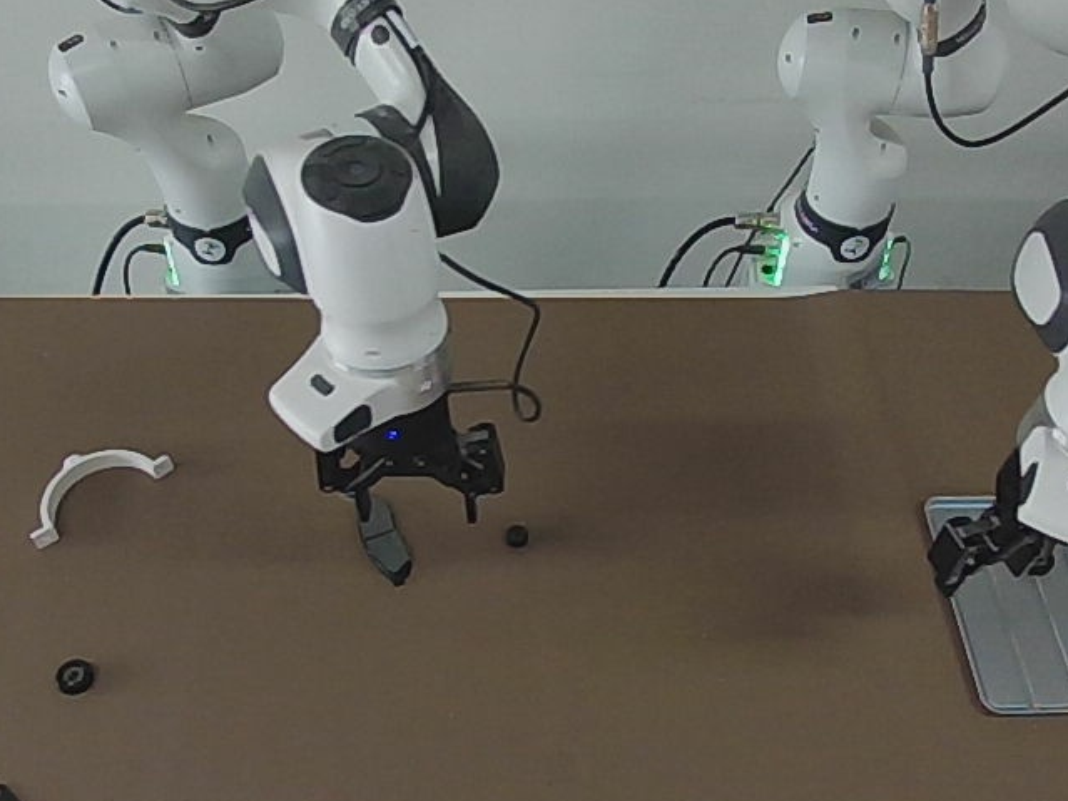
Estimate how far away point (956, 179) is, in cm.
192.4
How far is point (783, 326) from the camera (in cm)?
122.2
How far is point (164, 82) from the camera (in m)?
1.09
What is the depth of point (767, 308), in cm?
124.4
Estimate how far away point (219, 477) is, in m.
1.08
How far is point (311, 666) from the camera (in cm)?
94.9
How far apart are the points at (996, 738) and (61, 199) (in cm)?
175.3
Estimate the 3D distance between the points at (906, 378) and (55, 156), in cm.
147.1
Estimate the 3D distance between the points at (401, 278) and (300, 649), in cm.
44.6
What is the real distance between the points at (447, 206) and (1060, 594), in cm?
70.7
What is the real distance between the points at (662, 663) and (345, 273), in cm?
49.9
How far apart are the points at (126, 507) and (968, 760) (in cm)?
84.4
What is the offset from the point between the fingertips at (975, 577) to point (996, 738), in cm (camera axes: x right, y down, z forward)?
3.7, 14.7, 4.1
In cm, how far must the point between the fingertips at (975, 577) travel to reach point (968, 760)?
16.5
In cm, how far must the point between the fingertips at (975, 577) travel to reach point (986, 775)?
17.7
